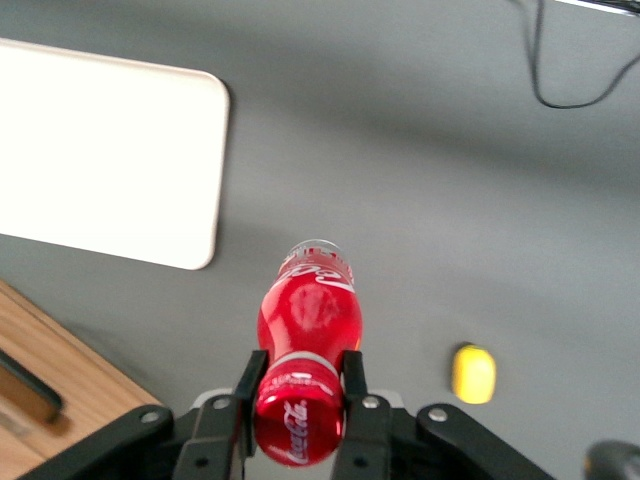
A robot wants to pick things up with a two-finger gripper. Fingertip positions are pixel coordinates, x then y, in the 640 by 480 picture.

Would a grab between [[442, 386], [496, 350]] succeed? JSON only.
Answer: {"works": true}

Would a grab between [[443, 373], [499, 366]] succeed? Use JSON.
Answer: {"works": true}

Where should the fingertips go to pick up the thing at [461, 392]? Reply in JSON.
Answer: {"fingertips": [[444, 372], [497, 369]]}

